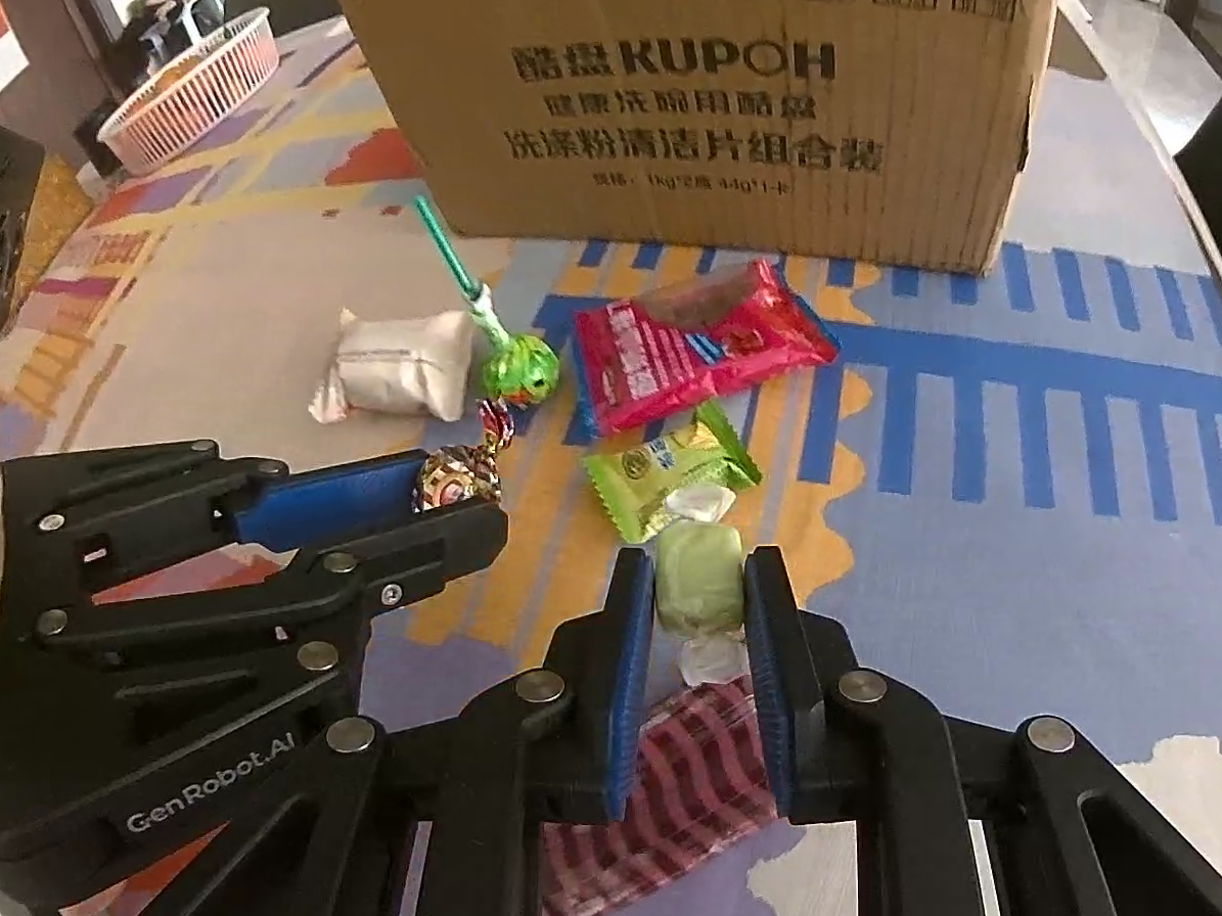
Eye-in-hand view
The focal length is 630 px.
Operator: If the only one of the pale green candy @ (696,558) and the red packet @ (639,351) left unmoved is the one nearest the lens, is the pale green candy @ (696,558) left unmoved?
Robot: yes
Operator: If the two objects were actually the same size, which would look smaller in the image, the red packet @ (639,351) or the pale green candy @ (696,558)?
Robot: the red packet
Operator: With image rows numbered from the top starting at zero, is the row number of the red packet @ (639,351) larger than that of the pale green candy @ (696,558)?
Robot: no
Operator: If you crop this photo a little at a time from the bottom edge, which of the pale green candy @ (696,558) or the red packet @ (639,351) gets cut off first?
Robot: the pale green candy
